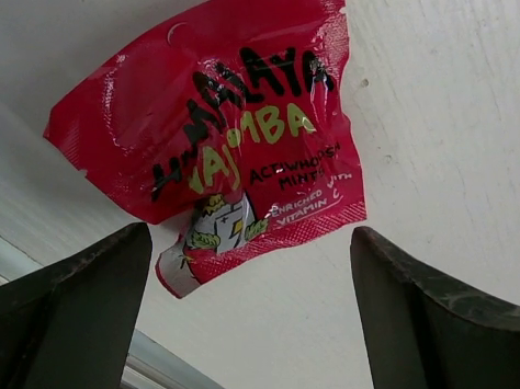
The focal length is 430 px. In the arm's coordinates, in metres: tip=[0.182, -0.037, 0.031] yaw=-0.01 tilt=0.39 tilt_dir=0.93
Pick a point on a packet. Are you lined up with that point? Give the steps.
Packet: at (214, 118)
Where the gripper would land: (248, 234)
Error right in the image ≈ -0.009 m
Error up in the image ≈ 0.044 m
Image right, in the arm's axes = (cos(yaw), sin(yaw)) = (cos(-0.01), sin(-0.01)) = (1.000, -0.010)
Image up, in the arm's axes = (-sin(yaw), cos(yaw)) = (0.010, 1.000)
Move = error right · image right + error up · image up = -0.009 · (1.000, -0.010) + 0.044 · (0.010, 1.000) = (-0.009, 0.044) m
New position = tip + move = (0.182, -0.037) + (-0.009, 0.044) = (0.173, 0.007) m
Distance to move = √((-0.009)² + 0.044²) = 0.045 m
Lined up (within 0.02 m)? 0.045 ≥ 0.02, so no
